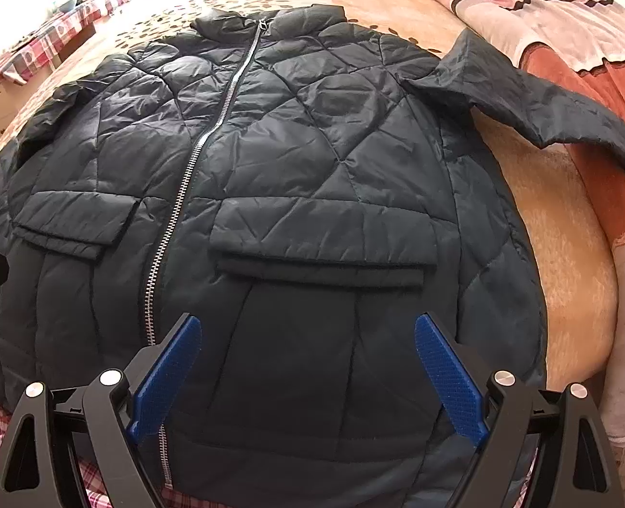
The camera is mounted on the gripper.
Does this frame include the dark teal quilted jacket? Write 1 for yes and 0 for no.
1
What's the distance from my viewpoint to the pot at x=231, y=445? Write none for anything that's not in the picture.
none
